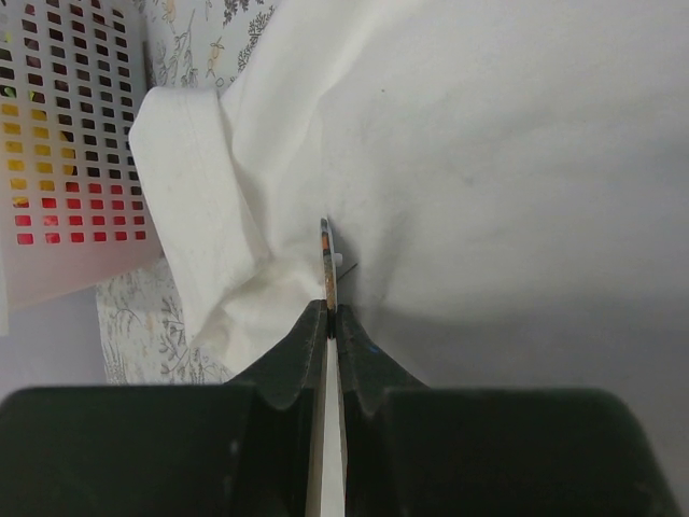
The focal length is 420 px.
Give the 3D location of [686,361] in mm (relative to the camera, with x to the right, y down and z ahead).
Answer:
(71, 20, 85)

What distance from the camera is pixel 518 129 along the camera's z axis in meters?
0.106

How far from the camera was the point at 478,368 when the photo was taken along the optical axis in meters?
0.122

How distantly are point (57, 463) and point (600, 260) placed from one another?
104 mm

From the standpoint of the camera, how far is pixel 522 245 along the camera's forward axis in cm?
10.9

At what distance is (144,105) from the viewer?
202mm

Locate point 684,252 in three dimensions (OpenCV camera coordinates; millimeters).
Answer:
(70, -2, 84)

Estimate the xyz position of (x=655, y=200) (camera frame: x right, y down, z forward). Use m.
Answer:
(0.066, -0.013, 0.086)

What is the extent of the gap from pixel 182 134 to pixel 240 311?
85 millimetres

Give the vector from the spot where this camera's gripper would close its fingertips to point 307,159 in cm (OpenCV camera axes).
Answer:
(-1.0, -5.7, 1.1)

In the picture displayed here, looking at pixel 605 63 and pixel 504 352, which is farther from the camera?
pixel 504 352

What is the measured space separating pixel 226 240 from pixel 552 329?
4.98 inches

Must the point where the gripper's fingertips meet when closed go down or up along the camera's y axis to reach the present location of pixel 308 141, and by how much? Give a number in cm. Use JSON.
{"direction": "up", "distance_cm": 6.3}

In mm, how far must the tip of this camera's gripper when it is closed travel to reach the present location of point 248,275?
46

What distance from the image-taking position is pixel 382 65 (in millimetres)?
130

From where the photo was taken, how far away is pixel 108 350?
0.524m

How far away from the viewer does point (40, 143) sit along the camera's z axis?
244mm

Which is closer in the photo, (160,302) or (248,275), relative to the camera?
(248,275)

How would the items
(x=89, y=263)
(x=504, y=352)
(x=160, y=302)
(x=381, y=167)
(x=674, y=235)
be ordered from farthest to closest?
(x=160, y=302)
(x=89, y=263)
(x=381, y=167)
(x=504, y=352)
(x=674, y=235)

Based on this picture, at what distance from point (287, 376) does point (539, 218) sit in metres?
0.072

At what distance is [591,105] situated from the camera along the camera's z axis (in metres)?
0.093

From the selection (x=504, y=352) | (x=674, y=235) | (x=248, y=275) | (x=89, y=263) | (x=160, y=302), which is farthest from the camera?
(x=160, y=302)

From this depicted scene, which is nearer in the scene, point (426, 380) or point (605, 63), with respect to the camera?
point (605, 63)

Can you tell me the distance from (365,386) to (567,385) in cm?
5.9

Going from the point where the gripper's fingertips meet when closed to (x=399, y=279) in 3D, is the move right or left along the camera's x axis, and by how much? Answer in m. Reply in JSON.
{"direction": "right", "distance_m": 0.023}

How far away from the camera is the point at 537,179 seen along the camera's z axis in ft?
0.341

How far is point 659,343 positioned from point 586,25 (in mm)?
70
